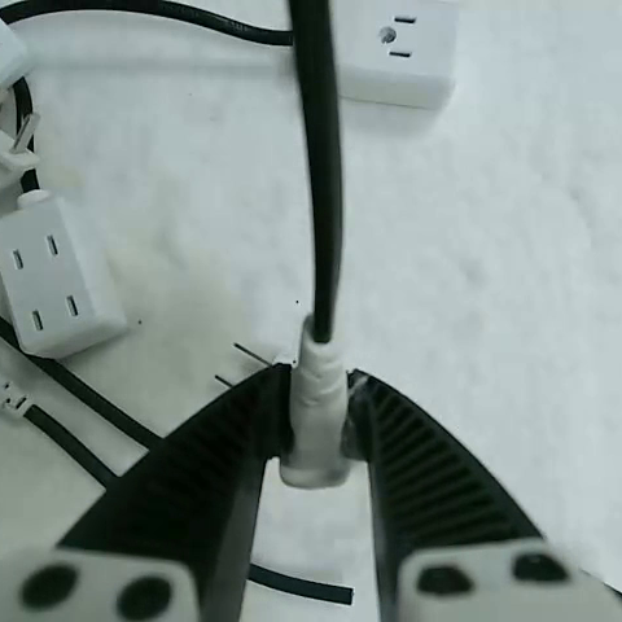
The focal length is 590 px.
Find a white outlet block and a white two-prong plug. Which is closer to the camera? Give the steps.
White outlet block: at (51, 277), depth ≈ 19.0 cm
White two-prong plug: at (311, 434), depth ≈ 12.4 cm
Comparison: 12.4 < 19.0
Closer to the camera: white two-prong plug
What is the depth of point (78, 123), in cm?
21.6
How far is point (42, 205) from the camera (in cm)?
19.4
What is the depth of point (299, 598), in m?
0.19
